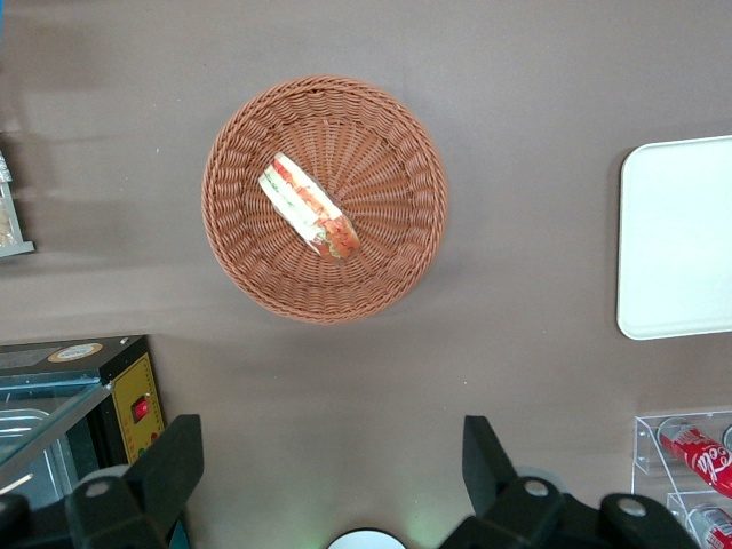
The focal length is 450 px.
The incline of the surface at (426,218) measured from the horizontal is 53 deg.
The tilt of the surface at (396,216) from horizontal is 12 deg.
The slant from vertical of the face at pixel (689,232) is 90 deg.
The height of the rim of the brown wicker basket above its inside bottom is 5.0 centimetres.
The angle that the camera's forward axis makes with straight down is 12 deg.
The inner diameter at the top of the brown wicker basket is 27.6 centimetres.
